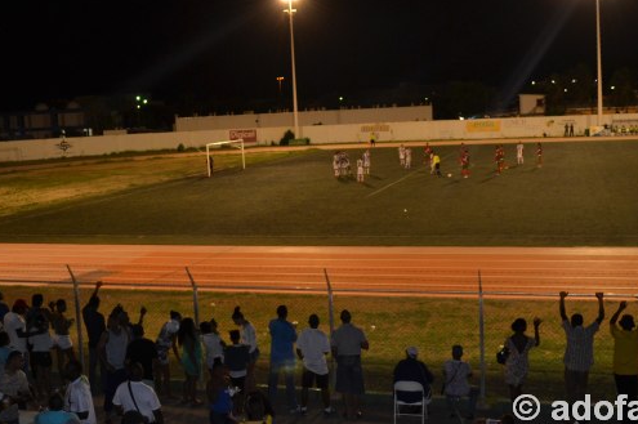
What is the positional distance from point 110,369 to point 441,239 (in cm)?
1517

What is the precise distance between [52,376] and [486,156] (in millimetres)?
44441

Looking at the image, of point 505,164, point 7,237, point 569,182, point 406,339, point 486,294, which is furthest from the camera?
point 505,164

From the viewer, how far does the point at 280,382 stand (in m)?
12.9

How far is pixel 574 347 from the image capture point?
1060 centimetres

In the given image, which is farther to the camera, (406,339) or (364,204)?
(364,204)

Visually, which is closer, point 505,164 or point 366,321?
point 366,321

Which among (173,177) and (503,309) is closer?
(503,309)

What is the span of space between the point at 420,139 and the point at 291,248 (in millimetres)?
55693

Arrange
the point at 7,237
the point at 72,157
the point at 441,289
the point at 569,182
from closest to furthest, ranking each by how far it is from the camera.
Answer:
the point at 441,289 → the point at 7,237 → the point at 569,182 → the point at 72,157

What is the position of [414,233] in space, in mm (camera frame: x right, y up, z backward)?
(3060, -695, -25824)

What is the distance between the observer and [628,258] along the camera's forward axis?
68.7 feet

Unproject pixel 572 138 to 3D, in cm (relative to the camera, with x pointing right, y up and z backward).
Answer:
(2235, 649, -7073)

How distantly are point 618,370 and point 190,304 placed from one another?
33.8 ft

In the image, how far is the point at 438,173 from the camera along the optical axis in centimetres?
4343

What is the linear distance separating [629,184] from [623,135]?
1510 inches

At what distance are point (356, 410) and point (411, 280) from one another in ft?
29.0

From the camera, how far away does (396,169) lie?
47.4 m

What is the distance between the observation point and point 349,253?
76.0 feet

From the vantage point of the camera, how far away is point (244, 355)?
1065 centimetres

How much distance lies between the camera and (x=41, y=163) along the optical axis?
6668 centimetres

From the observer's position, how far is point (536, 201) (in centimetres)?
3154

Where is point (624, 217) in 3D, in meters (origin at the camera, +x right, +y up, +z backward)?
(10.29, -0.16, -27.25)
